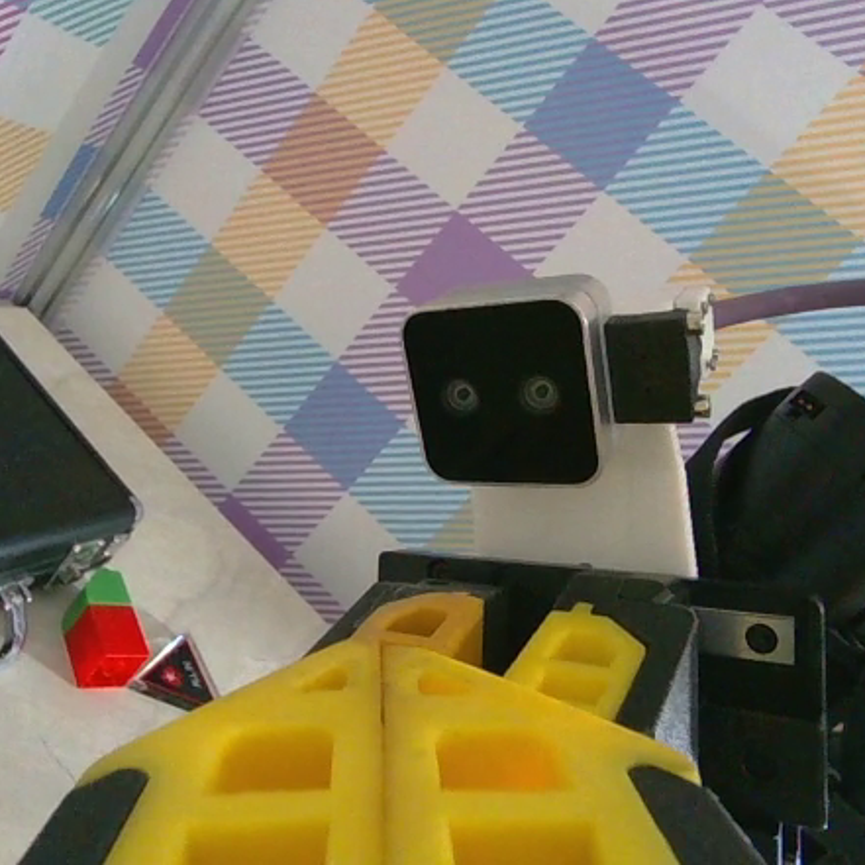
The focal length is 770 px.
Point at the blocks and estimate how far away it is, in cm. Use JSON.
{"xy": [108, 644], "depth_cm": 45.5}
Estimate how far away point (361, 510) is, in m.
0.732
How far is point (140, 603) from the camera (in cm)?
54.6
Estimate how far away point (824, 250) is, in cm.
59.0
